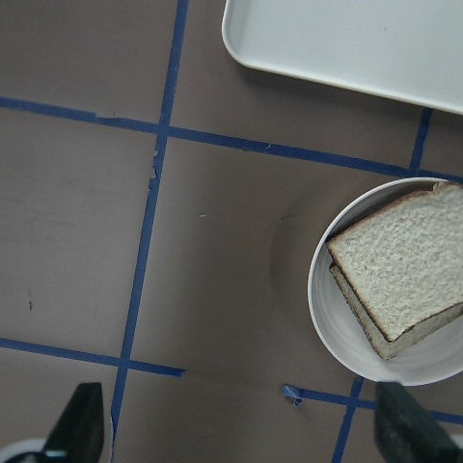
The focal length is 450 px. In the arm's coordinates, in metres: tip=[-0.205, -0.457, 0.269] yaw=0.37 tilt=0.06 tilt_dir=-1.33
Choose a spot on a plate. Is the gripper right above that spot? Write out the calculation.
Plate: at (458, 344)
Going straight down, the gripper lands at: (215, 242)
Gap right in the image ≈ 0.242 m
Gap up in the image ≈ -0.103 m
Image right, in the arm's axes = (cos(yaw), sin(yaw)) = (cos(0.37), sin(0.37)) = (0.932, 0.362)
Image up, in the arm's axes = (-sin(yaw), cos(yaw)) = (-0.362, 0.932)
Move = gap right × image right + gap up × image up = 0.242 × (0.932, 0.362) + (-0.103) × (-0.362, 0.932) = (0.263, -0.008) m
Target = tip + move = (-0.205, -0.457) + (0.263, -0.008) = (0.058, -0.465) m
Length of the move = √(0.263² + (-0.008)²) = 0.263 m
Lined up (within 0.02 m)? 0.263 ≥ 0.02, so no
